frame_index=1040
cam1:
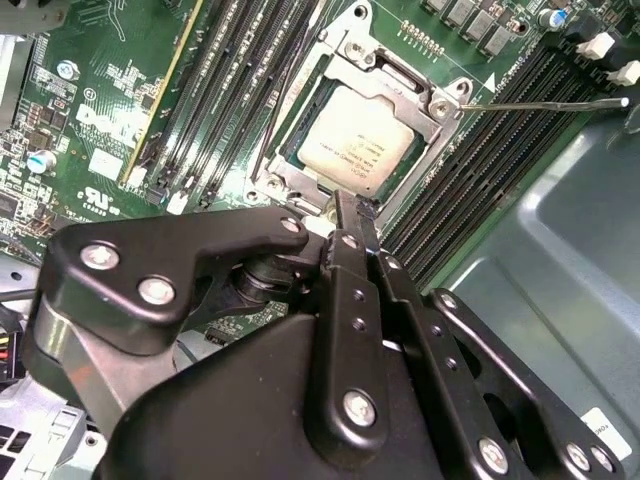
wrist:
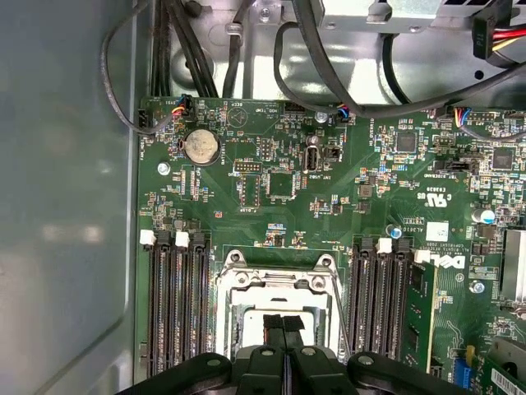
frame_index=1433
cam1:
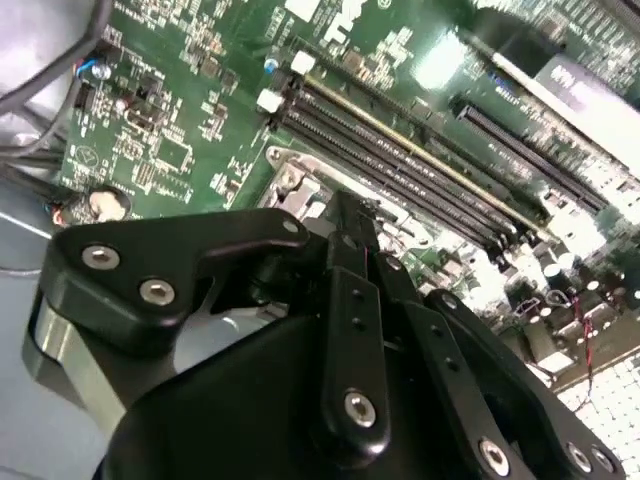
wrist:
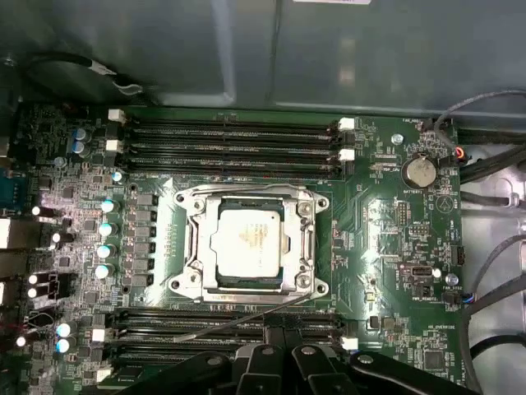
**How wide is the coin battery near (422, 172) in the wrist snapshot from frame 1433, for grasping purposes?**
22 mm

